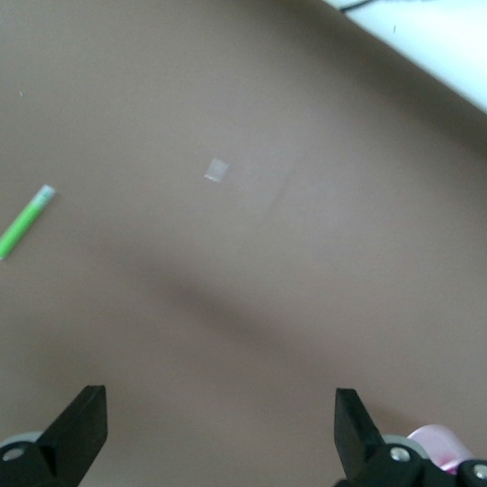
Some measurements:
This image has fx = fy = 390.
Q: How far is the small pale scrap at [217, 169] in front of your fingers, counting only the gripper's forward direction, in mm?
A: 416 mm.
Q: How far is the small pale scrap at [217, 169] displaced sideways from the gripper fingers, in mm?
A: Left 32 mm.
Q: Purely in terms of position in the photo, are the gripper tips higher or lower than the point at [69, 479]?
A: Higher.
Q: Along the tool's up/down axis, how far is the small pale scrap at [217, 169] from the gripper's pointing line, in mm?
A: Up 138 mm.
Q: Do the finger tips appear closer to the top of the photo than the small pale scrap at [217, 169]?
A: No.
